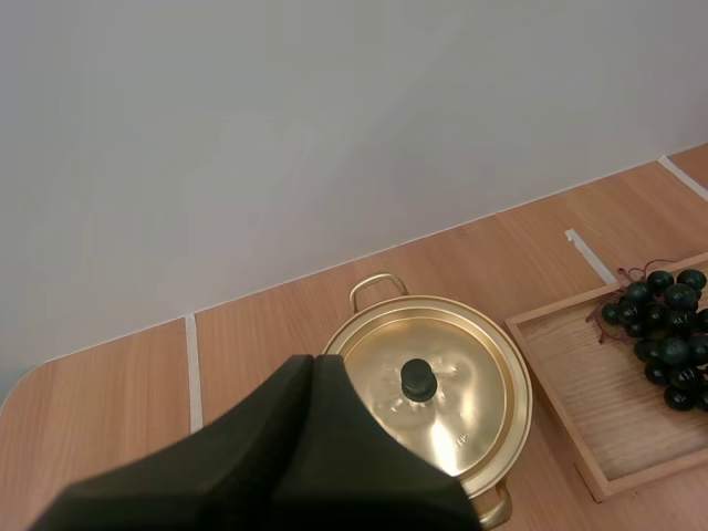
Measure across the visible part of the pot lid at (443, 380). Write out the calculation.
Actual size ≈ 16.4 cm
Edges: (370, 307), (518, 455)
Apparent size = √((518 - 370)² + (455 - 307)²) = 209 px
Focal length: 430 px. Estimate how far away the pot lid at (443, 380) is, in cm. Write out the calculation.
Depth = focal length × actual size / apparent size = 430 × 16.4 / 209 = 33.7 cm
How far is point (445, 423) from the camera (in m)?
0.315
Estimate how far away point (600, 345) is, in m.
0.398
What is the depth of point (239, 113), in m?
0.343
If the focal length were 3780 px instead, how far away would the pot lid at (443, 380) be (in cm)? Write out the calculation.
Depth = focal length × actual size / apparent size = 3780 × 16.4 / 209 = 296.6 cm
